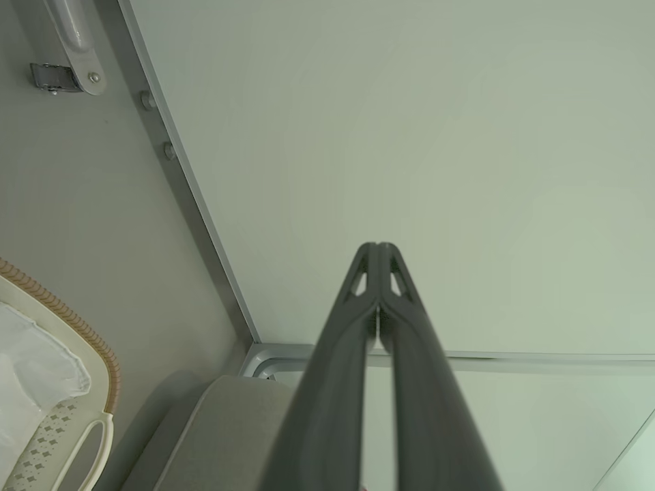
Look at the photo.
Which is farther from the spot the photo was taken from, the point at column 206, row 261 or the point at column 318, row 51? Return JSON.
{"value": "point at column 206, row 261"}
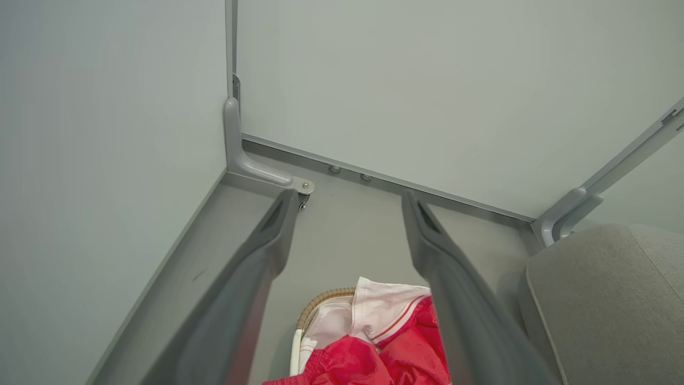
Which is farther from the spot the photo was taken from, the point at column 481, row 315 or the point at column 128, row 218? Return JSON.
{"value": "point at column 128, row 218"}
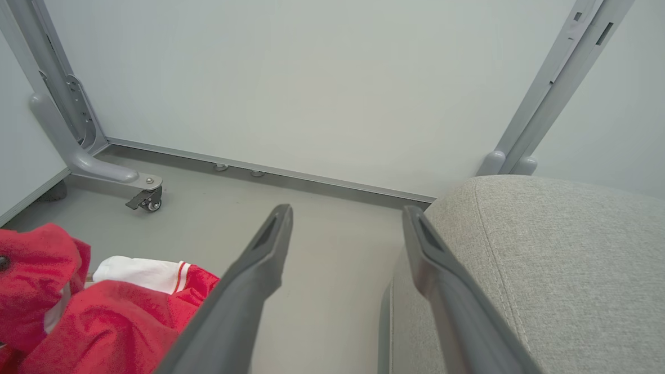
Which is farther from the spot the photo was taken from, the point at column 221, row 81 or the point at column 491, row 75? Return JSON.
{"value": "point at column 221, row 81"}
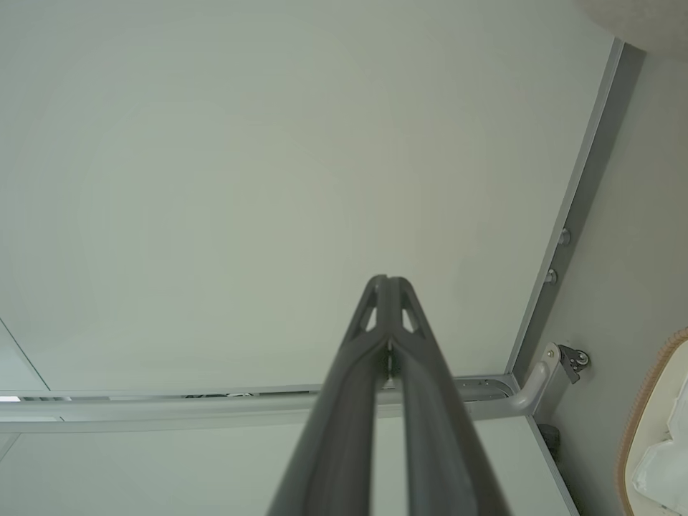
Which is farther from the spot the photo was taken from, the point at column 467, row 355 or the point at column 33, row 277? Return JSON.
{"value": "point at column 467, row 355"}
